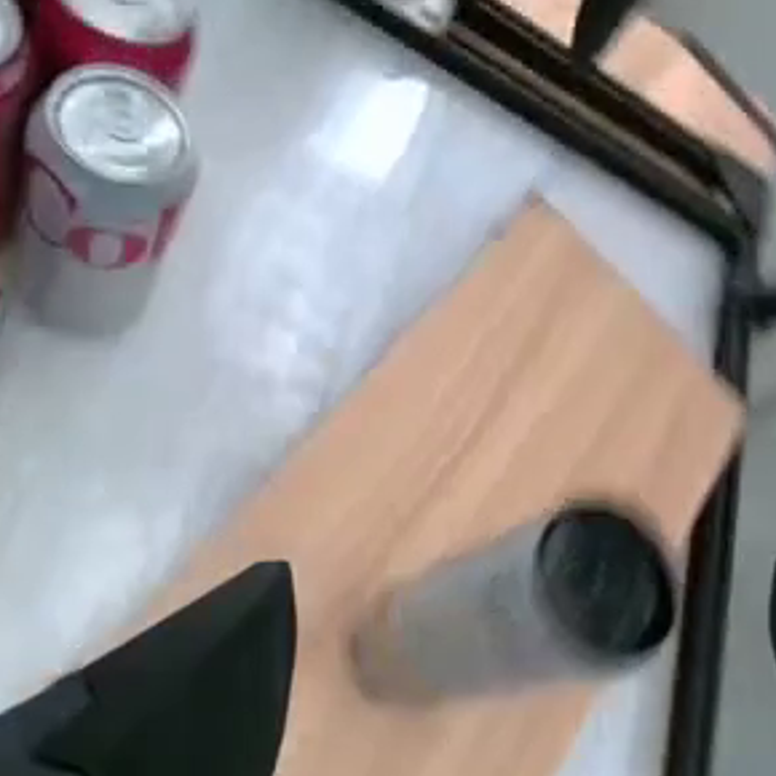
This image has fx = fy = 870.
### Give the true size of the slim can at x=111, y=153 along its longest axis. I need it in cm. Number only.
12.1

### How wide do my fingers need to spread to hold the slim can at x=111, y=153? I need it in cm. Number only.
6.4

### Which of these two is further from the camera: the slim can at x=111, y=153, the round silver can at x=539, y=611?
slim can

